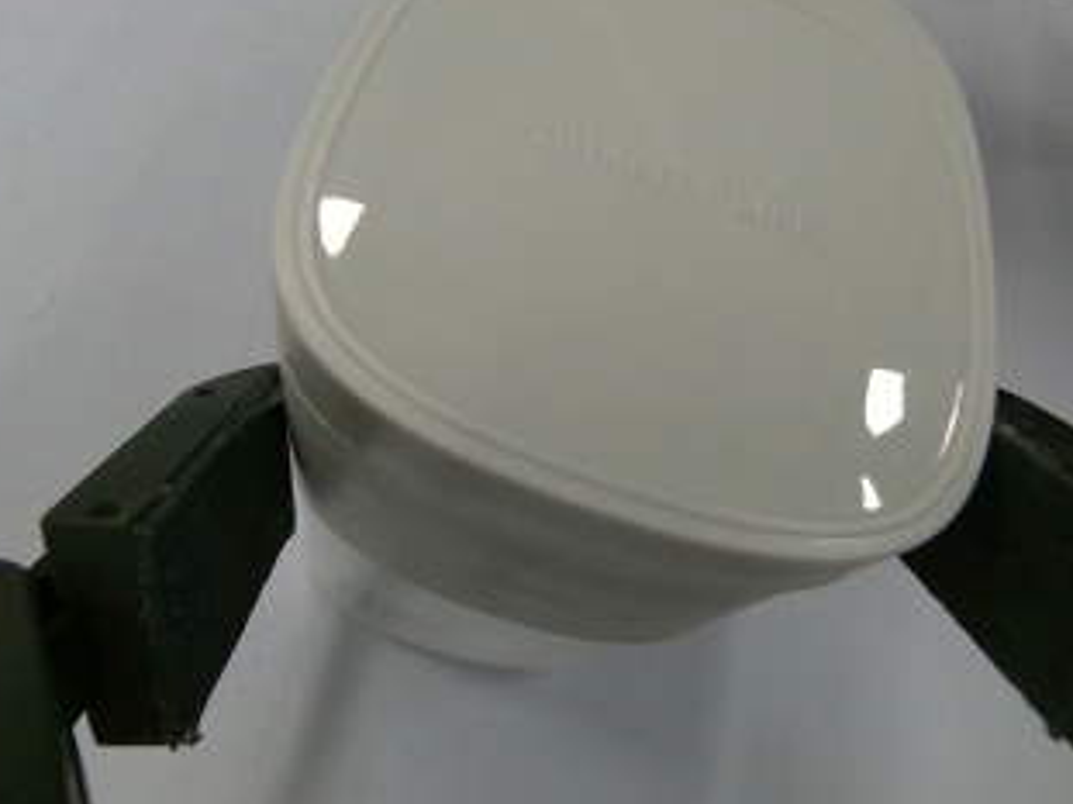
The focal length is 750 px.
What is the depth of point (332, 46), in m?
0.230
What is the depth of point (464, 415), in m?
0.065
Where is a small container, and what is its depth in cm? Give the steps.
Position in the image: (636, 263)
Opposite edges: (281, 324), (991, 324)
Apparent span = 991 - 281 = 710 px
Actual span: about 7.0 cm
Depth = focal length * actual span / apparent span = 750 * 7.0 / 710 = 7.4 cm
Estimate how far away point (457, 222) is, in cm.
7.1
